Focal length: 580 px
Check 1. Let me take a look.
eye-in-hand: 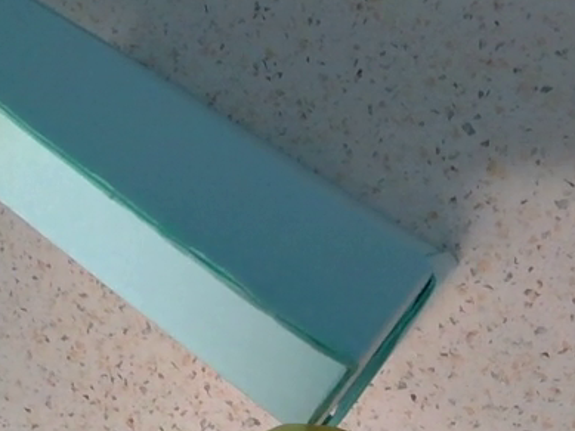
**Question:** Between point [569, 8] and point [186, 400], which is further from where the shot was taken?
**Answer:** Point [186, 400]

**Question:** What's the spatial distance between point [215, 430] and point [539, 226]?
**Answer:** ~14.3 cm

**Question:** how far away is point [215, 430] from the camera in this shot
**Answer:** ~22.4 cm

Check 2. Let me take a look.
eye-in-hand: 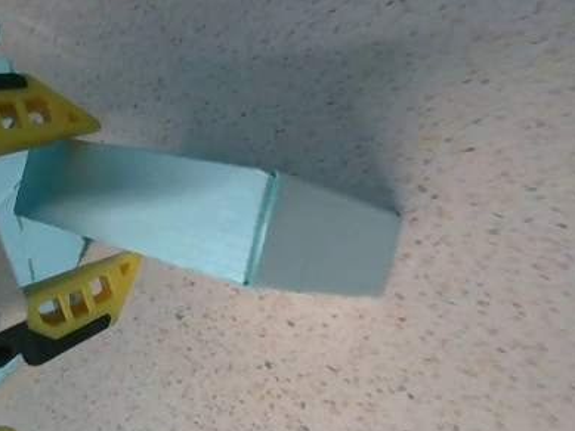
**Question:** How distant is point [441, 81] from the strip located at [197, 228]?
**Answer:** ~14.1 cm

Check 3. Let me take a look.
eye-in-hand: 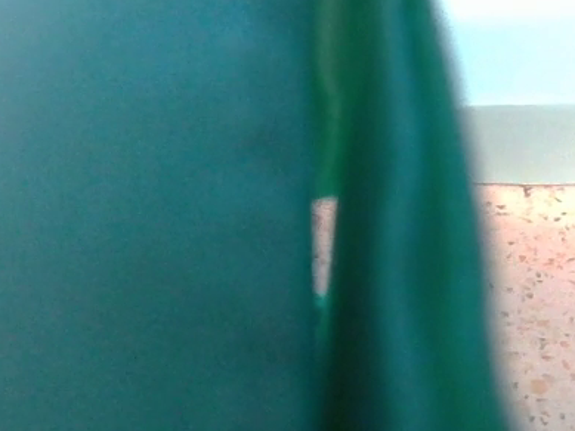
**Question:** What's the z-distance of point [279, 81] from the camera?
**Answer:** ~17.4 cm

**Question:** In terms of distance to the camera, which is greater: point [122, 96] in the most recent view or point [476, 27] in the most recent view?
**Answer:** Point [476, 27] in the most recent view

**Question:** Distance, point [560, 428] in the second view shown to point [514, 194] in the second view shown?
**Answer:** ~9.8 cm

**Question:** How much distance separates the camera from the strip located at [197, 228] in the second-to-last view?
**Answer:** ~20.6 cm

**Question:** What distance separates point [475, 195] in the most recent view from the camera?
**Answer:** ~17.7 cm

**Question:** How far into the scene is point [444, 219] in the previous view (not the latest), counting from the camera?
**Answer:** ~26.3 cm

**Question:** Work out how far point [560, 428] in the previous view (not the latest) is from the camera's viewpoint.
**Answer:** ~22.3 cm

